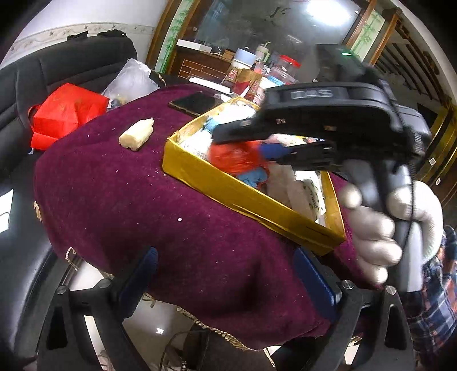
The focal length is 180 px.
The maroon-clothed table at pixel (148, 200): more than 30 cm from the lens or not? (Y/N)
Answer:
N
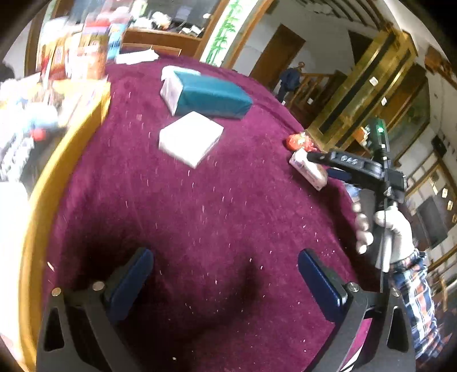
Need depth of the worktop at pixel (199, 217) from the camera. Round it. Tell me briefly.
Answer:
Close to 16 cm.
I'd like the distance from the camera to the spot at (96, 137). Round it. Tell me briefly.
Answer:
Depth: 16 cm.
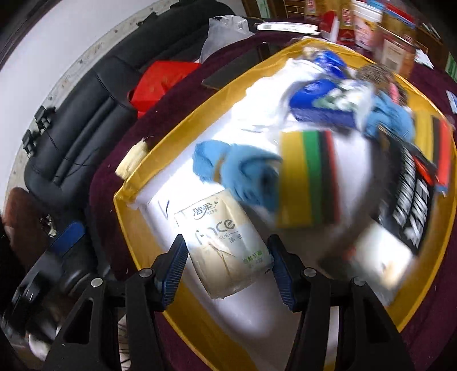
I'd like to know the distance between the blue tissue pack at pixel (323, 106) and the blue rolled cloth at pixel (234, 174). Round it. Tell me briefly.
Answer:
9 cm or so.
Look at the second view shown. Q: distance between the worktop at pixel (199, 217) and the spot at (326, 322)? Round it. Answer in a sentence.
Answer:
It's about 19 cm.
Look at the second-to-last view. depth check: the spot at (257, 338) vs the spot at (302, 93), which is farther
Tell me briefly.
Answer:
the spot at (302, 93)
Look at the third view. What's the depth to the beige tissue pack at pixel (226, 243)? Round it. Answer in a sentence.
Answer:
The beige tissue pack at pixel (226, 243) sits about 11 cm away.
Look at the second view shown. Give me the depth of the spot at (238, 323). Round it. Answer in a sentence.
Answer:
It's about 11 cm away.
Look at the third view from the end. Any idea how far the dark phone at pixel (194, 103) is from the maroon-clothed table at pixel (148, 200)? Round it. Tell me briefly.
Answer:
27 cm or so.
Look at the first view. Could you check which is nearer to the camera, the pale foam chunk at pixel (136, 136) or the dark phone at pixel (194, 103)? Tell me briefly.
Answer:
Closer: the pale foam chunk
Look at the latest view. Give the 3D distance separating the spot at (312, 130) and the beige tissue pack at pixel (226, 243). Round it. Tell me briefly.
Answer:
About 11 cm.
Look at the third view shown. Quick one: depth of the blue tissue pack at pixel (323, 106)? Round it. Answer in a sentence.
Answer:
It's about 11 cm away.
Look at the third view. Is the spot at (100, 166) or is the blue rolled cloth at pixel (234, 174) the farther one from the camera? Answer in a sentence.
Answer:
The farther one is the spot at (100, 166).
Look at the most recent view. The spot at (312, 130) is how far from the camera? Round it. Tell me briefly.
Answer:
Looks like 13 cm.
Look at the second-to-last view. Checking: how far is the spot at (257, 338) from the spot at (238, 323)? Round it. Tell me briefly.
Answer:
Straight line: 2 cm.
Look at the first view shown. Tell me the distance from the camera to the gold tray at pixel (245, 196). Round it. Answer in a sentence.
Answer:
The camera is 16 cm from the gold tray at pixel (245, 196).
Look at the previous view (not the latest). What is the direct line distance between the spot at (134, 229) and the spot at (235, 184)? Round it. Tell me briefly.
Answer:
Estimated: 12 cm.
